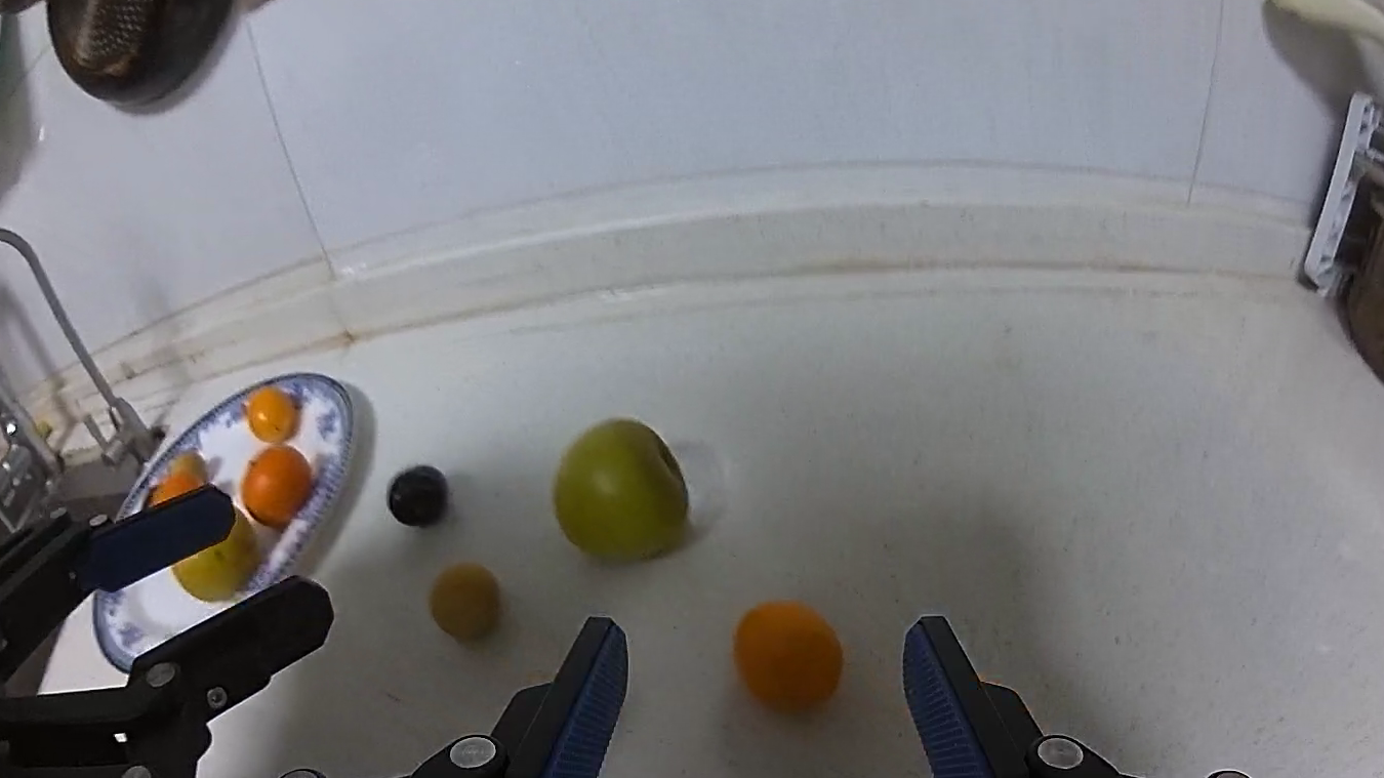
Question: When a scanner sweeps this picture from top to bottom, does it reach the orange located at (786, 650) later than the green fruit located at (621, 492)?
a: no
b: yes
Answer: b

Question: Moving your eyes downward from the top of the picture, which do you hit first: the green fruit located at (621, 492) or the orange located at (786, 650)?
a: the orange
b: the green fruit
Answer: b

